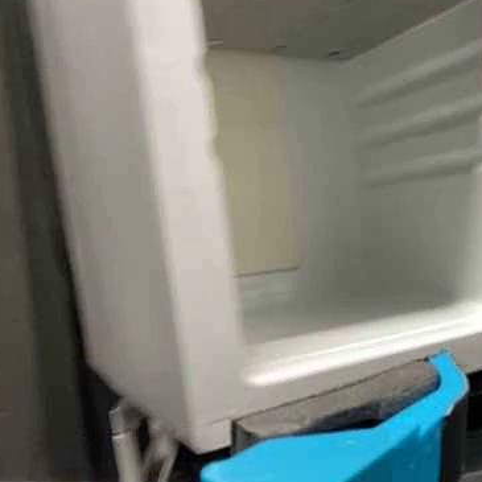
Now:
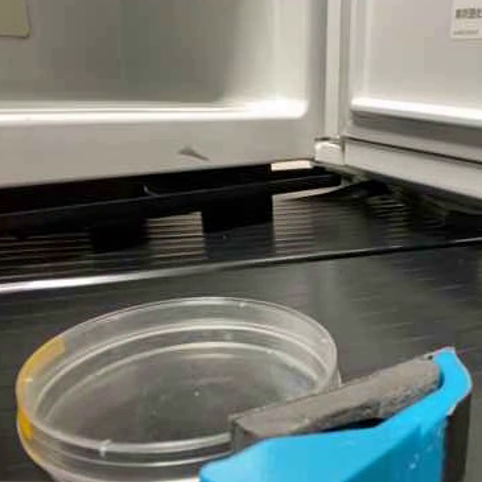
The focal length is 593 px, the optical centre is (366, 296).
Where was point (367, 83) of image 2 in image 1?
out of view
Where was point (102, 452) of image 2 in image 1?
out of view
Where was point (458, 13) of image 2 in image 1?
out of view
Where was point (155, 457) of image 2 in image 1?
out of view
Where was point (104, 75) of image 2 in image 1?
[349, 287]
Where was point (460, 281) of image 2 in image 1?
out of view
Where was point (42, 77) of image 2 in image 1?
[306, 295]
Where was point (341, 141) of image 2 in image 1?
out of view
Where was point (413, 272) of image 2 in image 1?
out of view
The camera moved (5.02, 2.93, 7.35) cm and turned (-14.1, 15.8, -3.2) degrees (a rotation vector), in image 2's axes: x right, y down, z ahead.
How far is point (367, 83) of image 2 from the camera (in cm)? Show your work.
In image 1: out of view, so can't triangulate
Depth ~ 40.3 cm
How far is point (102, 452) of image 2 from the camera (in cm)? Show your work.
In image 1: out of view, so can't triangulate
Depth ~ 14.8 cm
